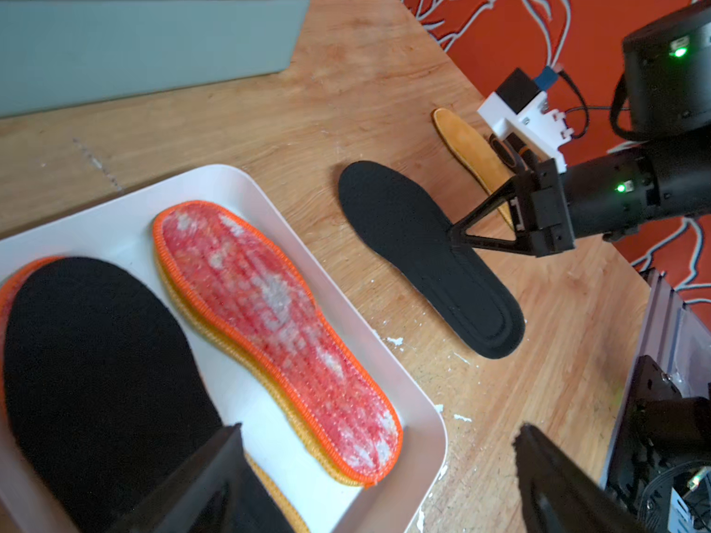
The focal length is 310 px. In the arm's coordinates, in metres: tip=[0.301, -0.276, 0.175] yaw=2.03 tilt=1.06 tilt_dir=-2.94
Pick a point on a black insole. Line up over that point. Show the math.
Black insole: at (393, 214)
Where the gripper would land: (286, 453)
Error right in the image ≈ 0.085 m
Error up in the image ≈ 0.213 m
Image right, in the arm's axes = (cos(yaw), sin(yaw)) = (cos(2.03), sin(2.03)) = (-0.443, 0.896)
Image up, in the arm's axes = (-sin(yaw), cos(yaw)) = (-0.896, -0.443)
Move = error right · image right + error up · image up = 0.085 · (-0.443, 0.896) + 0.213 · (-0.896, -0.443) = (-0.229, -0.018) m
Goal = tip + move = (0.301, -0.276) + (-0.229, -0.018) = (0.072, -0.294) m
Length of the move = √((-0.229)² + (-0.018)²) = 0.230 m
Lined up before the move (within 0.02 m)? 0.230 ≥ 0.02, so no
